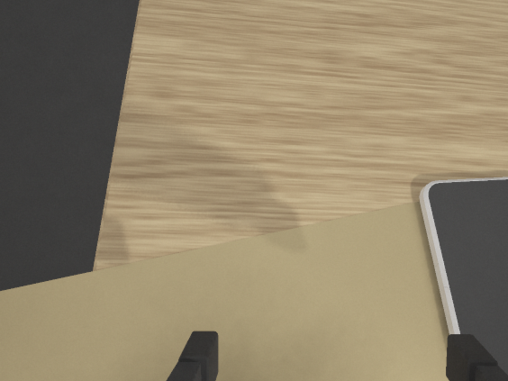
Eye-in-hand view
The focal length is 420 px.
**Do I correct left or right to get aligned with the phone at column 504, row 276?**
Right.

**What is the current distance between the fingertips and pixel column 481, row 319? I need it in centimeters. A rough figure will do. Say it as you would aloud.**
Ten centimetres.

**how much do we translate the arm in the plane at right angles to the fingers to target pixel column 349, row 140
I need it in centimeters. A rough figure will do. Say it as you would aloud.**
Right: two centimetres, up: seven centimetres.

